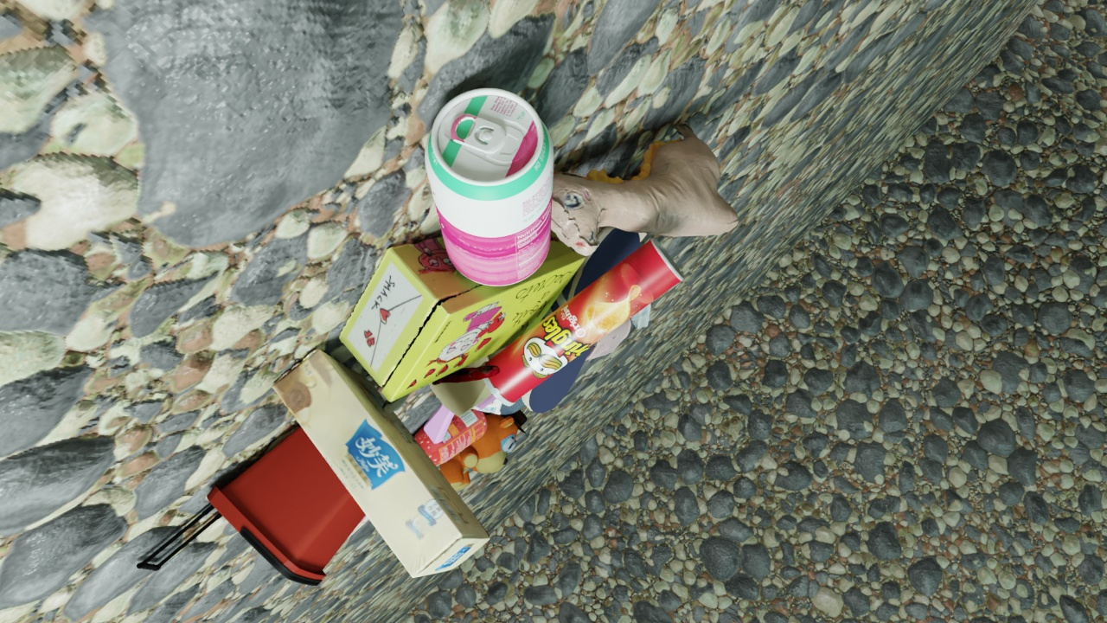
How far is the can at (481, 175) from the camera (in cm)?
59.5
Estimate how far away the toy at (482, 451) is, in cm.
131.6
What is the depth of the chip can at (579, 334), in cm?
77.8
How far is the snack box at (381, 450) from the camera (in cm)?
72.0
